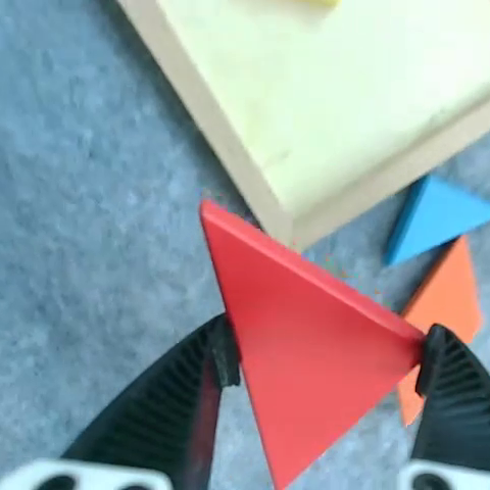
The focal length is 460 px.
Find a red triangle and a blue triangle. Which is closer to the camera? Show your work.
Red triangle: pixel (325, 351), depth ≈ 11.8 cm
Blue triangle: pixel (441, 211), depth ≈ 16.6 cm
Comparison: 11.8 < 16.6
Closer: red triangle
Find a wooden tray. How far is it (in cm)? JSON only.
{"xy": [325, 106], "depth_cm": 15.7}
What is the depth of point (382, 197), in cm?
16.2
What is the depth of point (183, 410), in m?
0.090
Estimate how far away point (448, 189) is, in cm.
16.5
